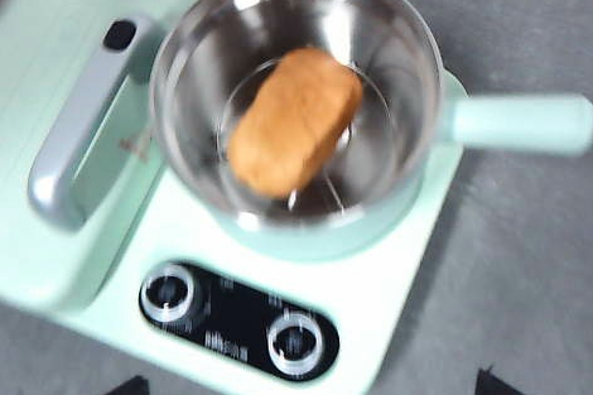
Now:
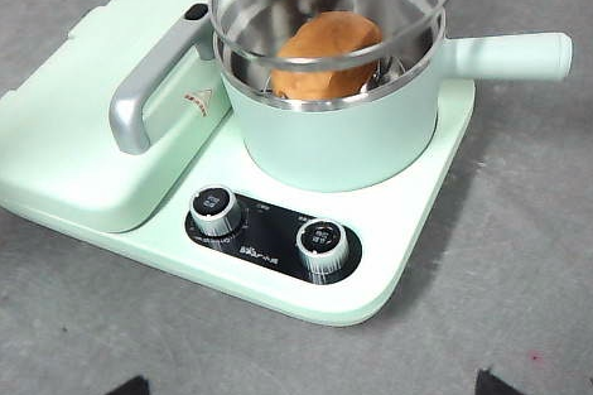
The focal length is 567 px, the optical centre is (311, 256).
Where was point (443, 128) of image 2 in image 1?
[431, 176]
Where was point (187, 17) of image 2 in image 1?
[108, 44]
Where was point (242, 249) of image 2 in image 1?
[207, 335]
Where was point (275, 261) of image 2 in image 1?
[245, 354]
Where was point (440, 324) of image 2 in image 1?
[419, 392]
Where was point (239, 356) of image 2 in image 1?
out of view
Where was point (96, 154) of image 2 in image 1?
[22, 228]
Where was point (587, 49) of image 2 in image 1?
out of view
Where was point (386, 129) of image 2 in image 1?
[369, 225]
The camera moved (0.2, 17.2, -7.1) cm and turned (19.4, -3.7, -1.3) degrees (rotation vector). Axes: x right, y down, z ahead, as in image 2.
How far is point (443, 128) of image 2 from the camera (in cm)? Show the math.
Match in image 1: (431, 176)
Lens distortion: small
Corrected for the turn = (431, 176) rotated by (-19.4, 3.7, 1.3) degrees = (471, 374)
Shift in y = 374 - 128 = 246 px
Pixels from centre = 374 - 256 = 118 px
Depth = (focal length * move down - pixels from centre * move ahead) / shift = (567 * 17.2 - 118 * (-7.1)) / 246 = (9752.4 - (-837.8)) / 246 = 10590.2 / 246 = 43.0 cm
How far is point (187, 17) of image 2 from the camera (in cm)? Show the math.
Match in image 1: (108, 44)
Lens distortion: small
Corrected for the turn = (108, 44) rotated by (-19.4, 3.7, 1.3) degrees = (162, 243)
Shift in y = 243 - 17 = 226 px
Pixels from centre = 243 - 256 = -13 px
Depth = (focal length * move down - pixels from centre * move ahead) / shift = (567 * 17.2 - (-13) * (-7.1)) / 226 = (9752.4 - 92.3) / 226 = 9660.1 / 226 = 42.7 cm
